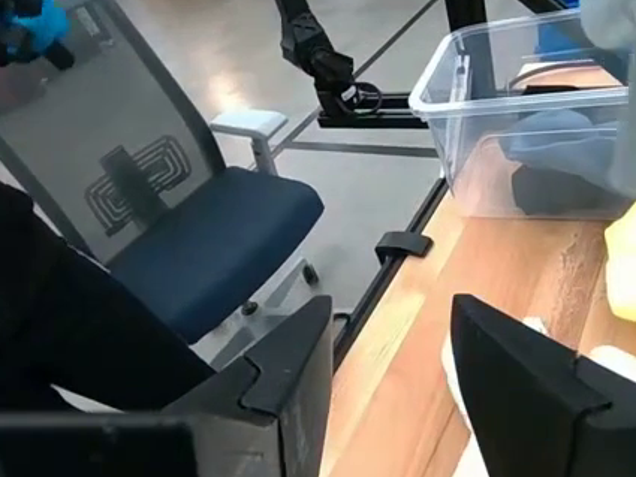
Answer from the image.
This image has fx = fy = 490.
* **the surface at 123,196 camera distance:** 1.38 meters.
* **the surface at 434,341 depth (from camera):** 0.43 meters.
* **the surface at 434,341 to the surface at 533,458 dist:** 0.38 meters.
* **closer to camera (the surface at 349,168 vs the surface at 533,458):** The surface at 533,458.
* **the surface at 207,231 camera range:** 1.32 meters.
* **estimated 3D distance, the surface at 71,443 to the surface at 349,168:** 2.50 meters.
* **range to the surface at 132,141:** 1.37 meters.
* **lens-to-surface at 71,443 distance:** 0.04 meters.
